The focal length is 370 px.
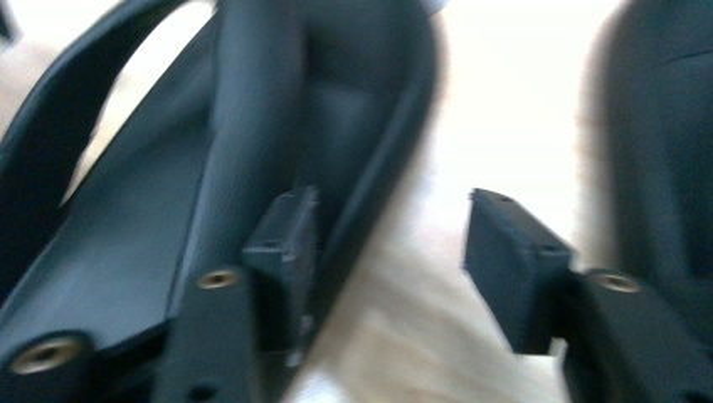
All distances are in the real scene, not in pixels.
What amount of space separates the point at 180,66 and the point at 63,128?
5.7 cm

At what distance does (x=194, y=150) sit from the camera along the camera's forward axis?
14.8 centimetres

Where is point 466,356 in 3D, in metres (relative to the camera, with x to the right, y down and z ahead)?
(0.037, 0.053, 0.123)

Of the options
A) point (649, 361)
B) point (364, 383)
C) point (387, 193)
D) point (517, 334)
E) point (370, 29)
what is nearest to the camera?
point (649, 361)

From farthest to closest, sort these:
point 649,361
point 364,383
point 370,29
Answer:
point 370,29 → point 364,383 → point 649,361

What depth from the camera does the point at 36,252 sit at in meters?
0.134

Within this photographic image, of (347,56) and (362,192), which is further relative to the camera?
(347,56)

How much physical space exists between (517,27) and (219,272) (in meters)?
0.179

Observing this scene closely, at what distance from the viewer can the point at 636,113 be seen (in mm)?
134

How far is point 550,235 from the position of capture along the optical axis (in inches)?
2.92

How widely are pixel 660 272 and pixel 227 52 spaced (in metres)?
0.138

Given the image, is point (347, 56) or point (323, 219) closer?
point (323, 219)

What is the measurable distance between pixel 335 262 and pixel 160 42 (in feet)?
0.496

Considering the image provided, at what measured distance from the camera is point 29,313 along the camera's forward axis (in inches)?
4.57

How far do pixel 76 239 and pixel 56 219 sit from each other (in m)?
0.021

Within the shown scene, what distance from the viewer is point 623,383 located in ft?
0.159

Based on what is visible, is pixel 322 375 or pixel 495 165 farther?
pixel 495 165

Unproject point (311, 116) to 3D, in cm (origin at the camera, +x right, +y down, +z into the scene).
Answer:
(-1.7, -3.4, 14.5)

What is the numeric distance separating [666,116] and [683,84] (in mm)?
19

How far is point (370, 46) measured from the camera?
0.166 metres

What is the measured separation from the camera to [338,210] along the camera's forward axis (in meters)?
0.129

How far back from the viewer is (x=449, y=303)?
0.130 meters

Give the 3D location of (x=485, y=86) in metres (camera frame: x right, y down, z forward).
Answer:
(0.058, -0.052, 0.165)
